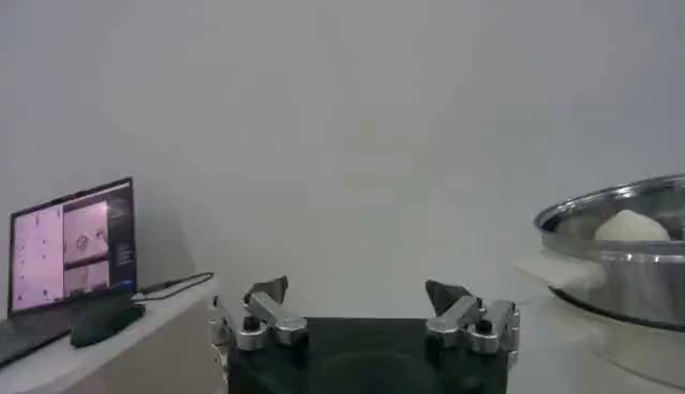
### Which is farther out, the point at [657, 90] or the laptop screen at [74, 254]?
The laptop screen at [74, 254].

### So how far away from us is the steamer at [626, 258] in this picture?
28.8 cm.

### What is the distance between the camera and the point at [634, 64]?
60.6 cm.

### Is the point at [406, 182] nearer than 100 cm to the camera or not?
Yes.

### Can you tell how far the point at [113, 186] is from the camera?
76.9 cm.

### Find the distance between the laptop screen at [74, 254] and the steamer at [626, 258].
96.0 cm.

